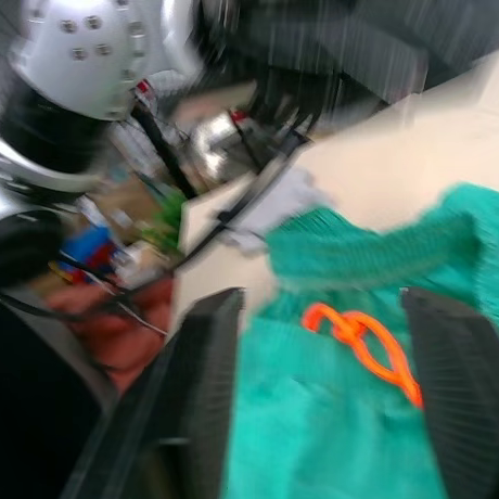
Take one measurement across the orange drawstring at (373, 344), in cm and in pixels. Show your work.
Real size ≈ 2.4 cm
Edge pixels: (361, 363), (385, 328)
Apparent size = √((385 − 361)² + (363 − 328)²) = 42 px
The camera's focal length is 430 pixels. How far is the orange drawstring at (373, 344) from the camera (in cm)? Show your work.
Depth = focal length × real size ÷ apparent size = 430 × 2.4 ÷ 42 = 24.6 cm
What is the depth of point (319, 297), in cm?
29.5
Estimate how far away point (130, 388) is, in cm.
6.6
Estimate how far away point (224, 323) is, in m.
0.081
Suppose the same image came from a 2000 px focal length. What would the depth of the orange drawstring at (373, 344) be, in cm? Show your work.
Depth = focal length × real size ÷ apparent size = 2000 × 2.4 ÷ 42 = 114.3 cm
